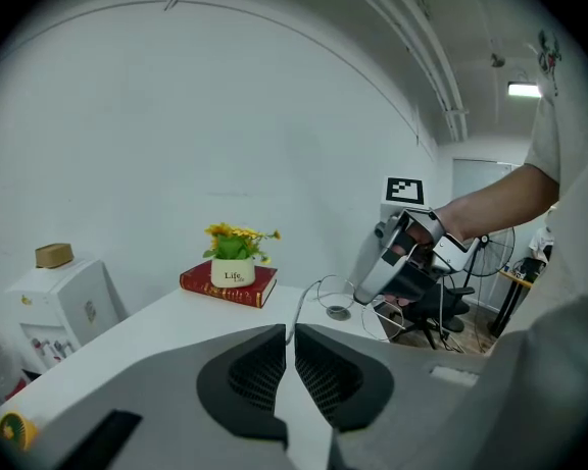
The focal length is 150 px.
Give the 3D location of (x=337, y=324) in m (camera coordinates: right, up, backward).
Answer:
(0.108, -0.221, -0.338)

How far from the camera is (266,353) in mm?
75

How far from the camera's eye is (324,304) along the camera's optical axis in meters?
0.427

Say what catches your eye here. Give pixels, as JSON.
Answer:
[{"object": "lenses", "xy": [337, 293]}]

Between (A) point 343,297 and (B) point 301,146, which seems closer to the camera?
(A) point 343,297

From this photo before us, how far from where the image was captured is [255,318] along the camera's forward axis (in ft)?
1.105

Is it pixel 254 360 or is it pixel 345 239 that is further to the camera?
pixel 345 239

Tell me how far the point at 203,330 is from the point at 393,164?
171.7 cm

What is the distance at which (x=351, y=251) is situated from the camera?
42.75 inches

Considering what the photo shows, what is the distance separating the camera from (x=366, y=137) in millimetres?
985

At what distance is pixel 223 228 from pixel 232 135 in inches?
17.17

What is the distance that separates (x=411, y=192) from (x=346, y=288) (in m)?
1.103

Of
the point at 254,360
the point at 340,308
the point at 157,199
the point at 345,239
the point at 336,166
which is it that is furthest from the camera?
the point at 345,239

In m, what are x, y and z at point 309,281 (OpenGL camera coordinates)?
(0.098, -0.288, -0.914)

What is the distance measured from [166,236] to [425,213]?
0.733m

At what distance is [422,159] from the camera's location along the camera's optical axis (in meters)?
1.686

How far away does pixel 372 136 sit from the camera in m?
1.017

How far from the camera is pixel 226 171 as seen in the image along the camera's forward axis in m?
0.577
